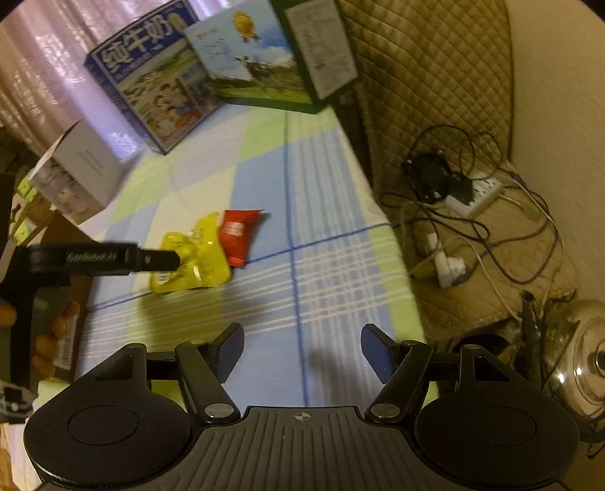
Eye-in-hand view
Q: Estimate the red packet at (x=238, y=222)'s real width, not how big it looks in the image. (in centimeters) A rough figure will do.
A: About 3 centimeters.
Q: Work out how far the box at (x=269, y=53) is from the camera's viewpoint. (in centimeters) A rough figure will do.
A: About 32 centimeters.
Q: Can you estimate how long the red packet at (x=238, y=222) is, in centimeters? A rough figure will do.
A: About 5 centimeters.
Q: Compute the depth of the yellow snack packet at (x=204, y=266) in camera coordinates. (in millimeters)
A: About 281 millimeters.
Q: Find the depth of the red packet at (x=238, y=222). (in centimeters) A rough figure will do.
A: About 28 centimeters.
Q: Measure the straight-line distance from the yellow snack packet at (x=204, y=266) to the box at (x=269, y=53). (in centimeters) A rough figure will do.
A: About 30 centimeters.
